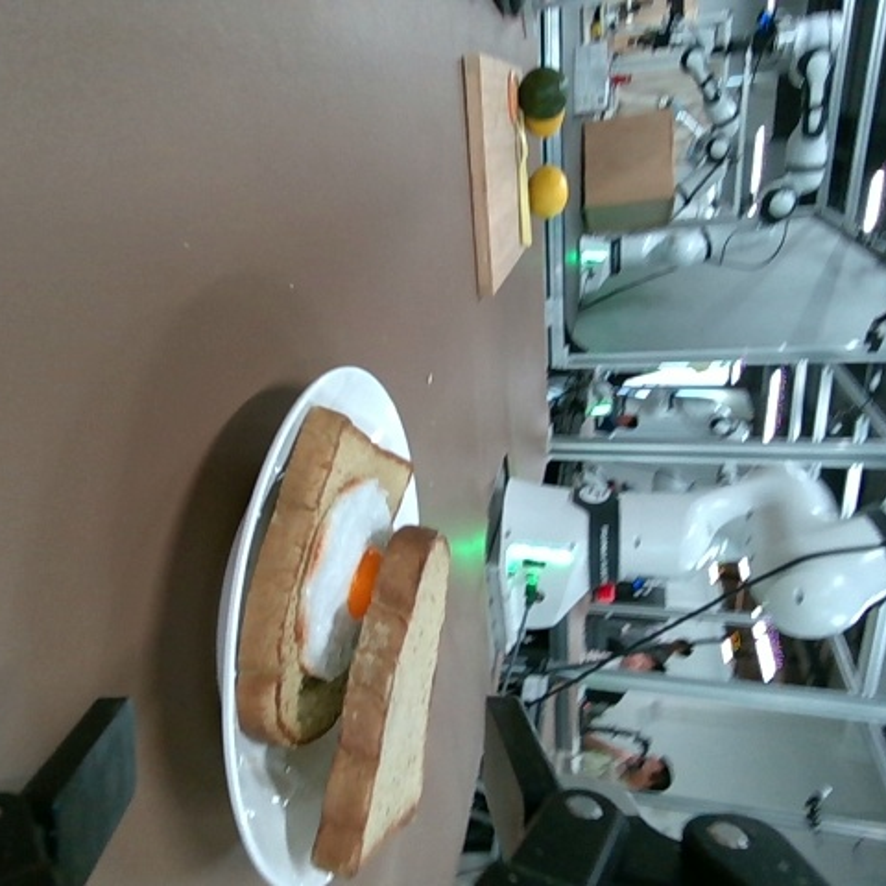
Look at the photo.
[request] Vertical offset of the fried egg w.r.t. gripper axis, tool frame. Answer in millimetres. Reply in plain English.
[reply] Just 16 mm up.
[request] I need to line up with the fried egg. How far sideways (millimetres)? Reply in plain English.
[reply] 10 mm to the right.
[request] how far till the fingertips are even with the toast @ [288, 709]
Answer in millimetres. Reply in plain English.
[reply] Around 119 mm to go.
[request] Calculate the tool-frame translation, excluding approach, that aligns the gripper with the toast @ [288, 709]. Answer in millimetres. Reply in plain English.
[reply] The gripper should go 17 mm to the left and 53 mm down.
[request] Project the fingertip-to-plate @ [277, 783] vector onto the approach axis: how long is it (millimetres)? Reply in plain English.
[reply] Looks like 124 mm.
